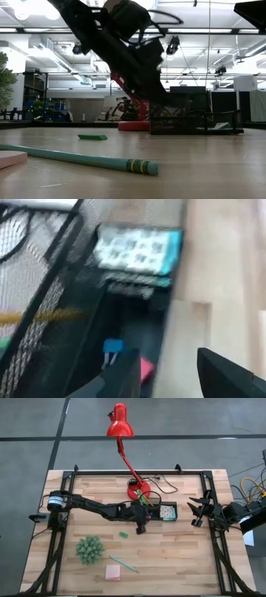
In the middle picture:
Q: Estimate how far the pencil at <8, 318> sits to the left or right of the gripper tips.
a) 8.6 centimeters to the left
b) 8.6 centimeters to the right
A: a) 8.6 centimeters to the left
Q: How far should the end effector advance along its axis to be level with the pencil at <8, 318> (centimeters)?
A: 1.1 centimeters
